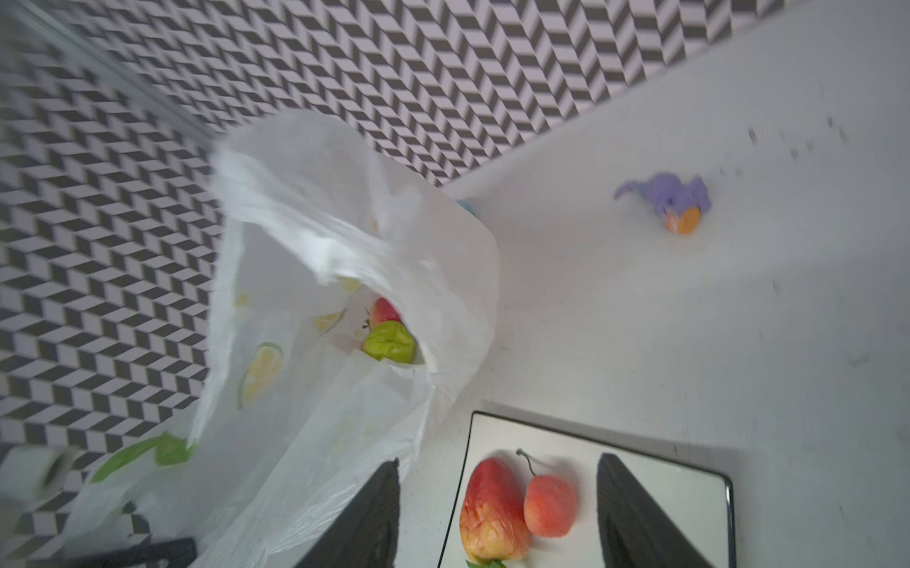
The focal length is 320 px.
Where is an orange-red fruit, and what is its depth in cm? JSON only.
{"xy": [551, 500], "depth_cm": 22.7}
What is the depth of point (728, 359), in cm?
23.7
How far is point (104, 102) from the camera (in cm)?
56.2
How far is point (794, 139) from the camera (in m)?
0.283
